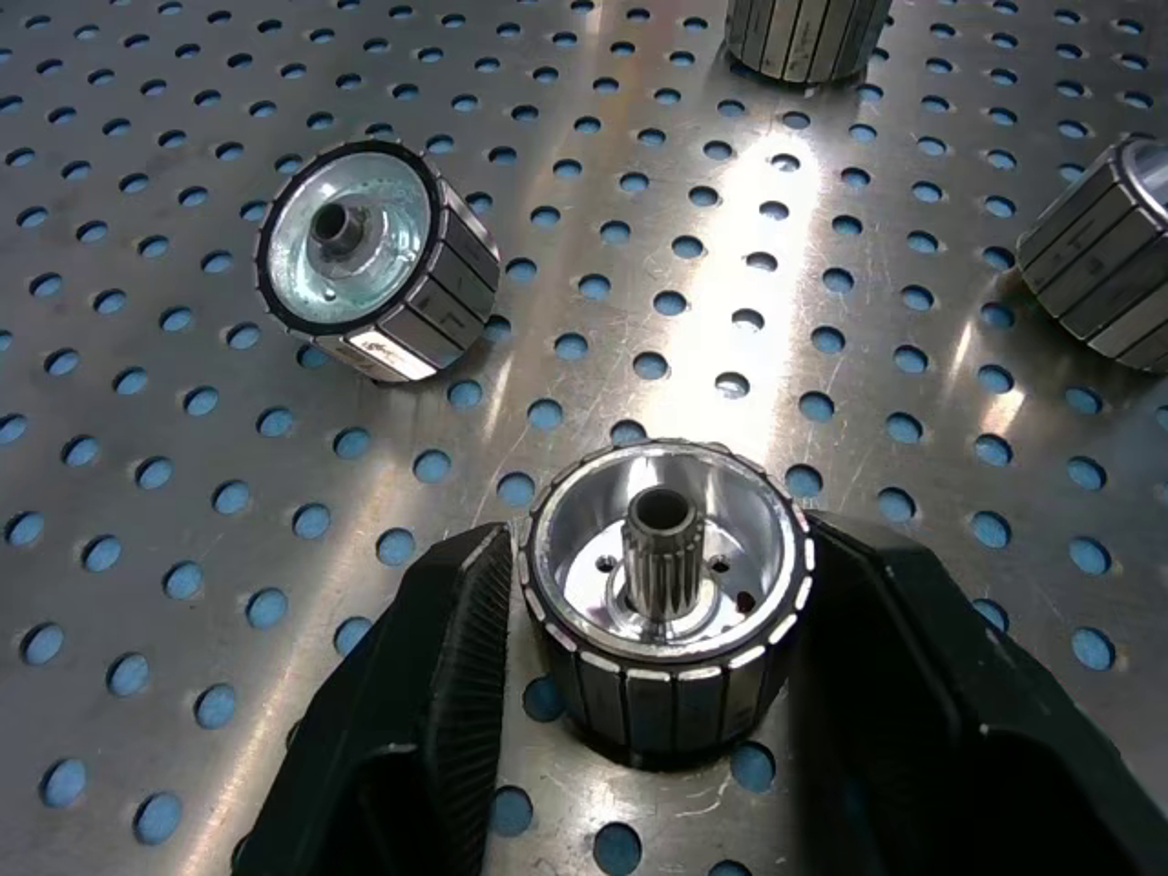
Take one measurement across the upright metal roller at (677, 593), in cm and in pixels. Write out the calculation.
Real span ≈ 4.3 cm
Endpoints: (625, 448), (730, 742)
Apparent span = √((730 − 625)² + (742 − 448)²) = 312 px
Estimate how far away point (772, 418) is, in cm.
13.2
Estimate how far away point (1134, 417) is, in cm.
13.2
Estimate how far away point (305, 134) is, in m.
0.185
